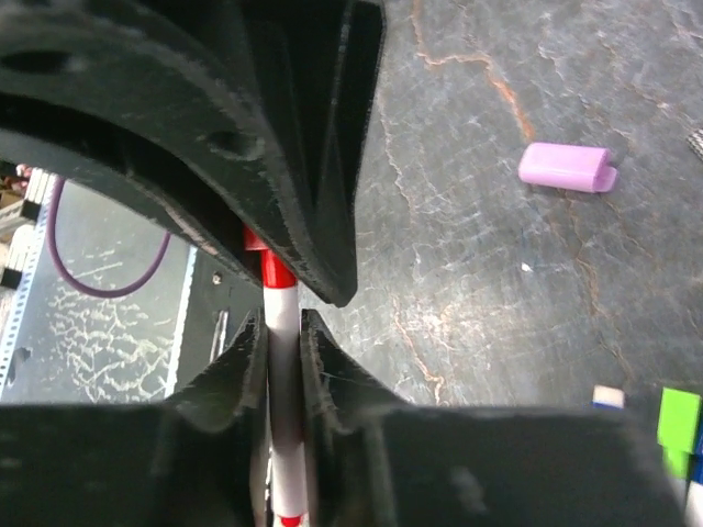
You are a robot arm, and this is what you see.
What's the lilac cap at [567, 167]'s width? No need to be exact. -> 23 mm
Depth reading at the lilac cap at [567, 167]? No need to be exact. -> 248 mm
